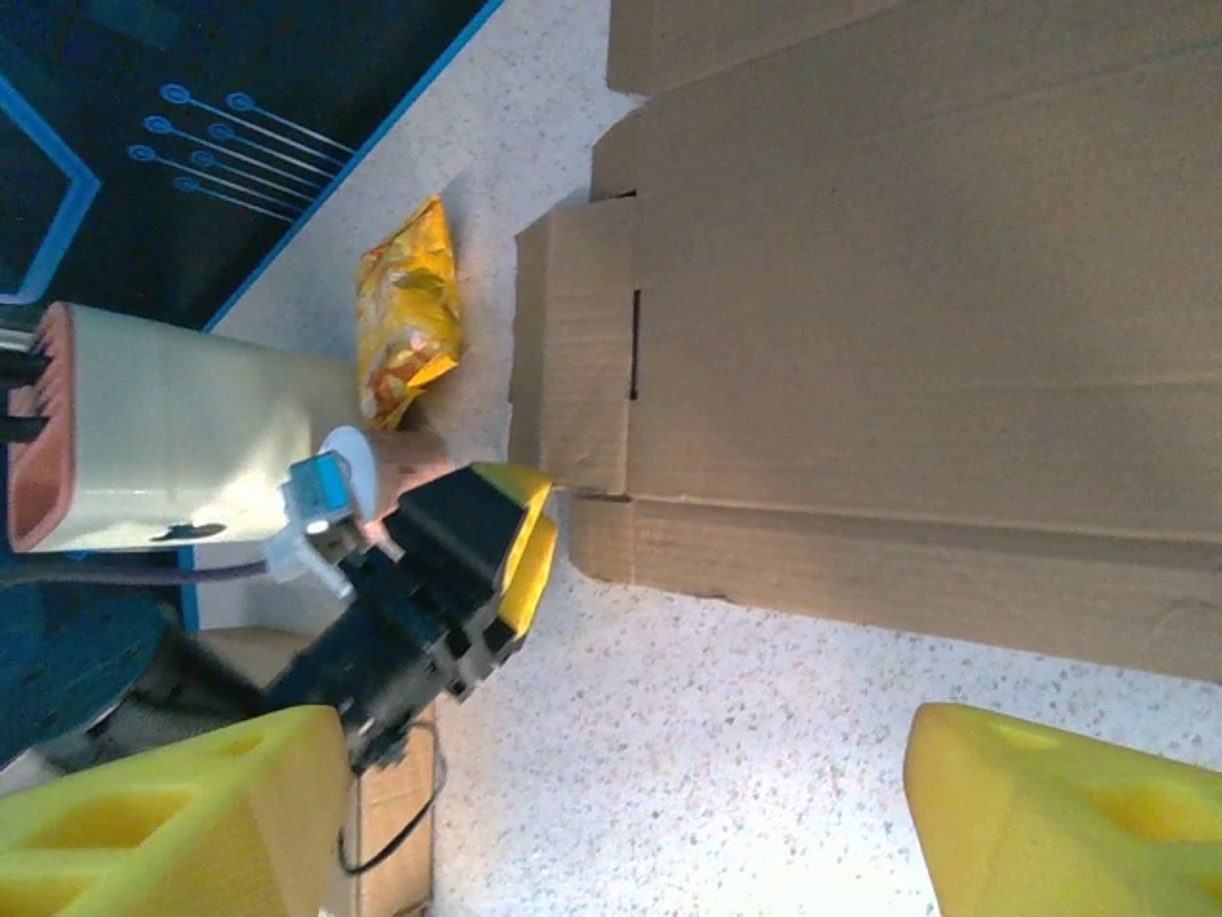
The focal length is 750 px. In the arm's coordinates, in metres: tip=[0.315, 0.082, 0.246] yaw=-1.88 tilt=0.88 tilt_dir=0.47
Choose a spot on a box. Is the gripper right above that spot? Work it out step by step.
Box: pixel (917, 287)
Spot straight below the gripper: (1043, 617)
Gap right in the picture ~ -0.036 m
Gap up in the picture ~ 0.132 m
Picture right, in the arm's axes = (cos(yaw), sin(yaw)) = (cos(-1.88), sin(-1.88)) = (-0.304, -0.953)
Picture up, in the arm's axes = (-sin(yaw), cos(yaw)) = (0.953, -0.304)
Move = gap right * picture right + gap up * picture up = -0.036 * (-0.304, -0.953) + 0.132 * (0.953, -0.304) = (0.137, -0.006) m
New position = tip + move = (0.315, 0.082) + (0.137, -0.006) = (0.452, 0.076) m
Distance to move = sqrt(0.137**2 + (-0.006)**2) = 0.137 m
Lined up (within 0.02 m)? 0.137 >= 0.02, so no
